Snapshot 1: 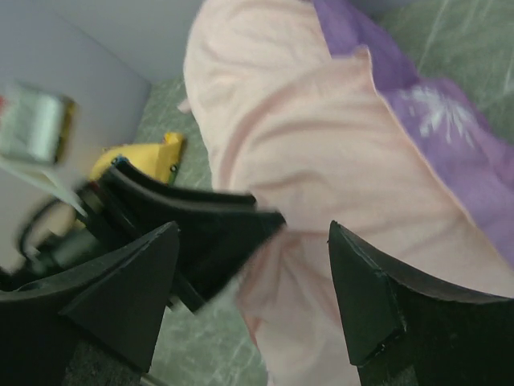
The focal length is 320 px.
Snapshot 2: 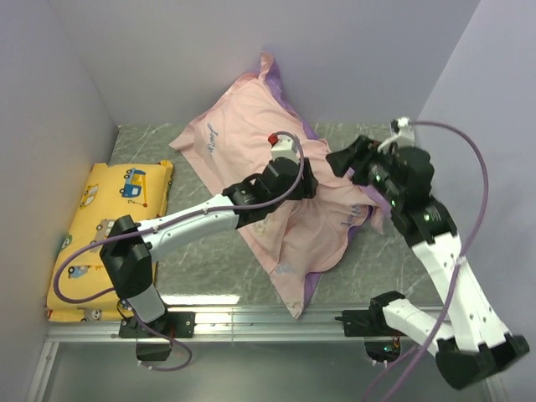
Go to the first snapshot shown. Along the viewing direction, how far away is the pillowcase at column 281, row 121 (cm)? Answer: 31.1 centimeters from the camera.
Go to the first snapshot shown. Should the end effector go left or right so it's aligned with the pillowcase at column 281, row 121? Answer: That's right.
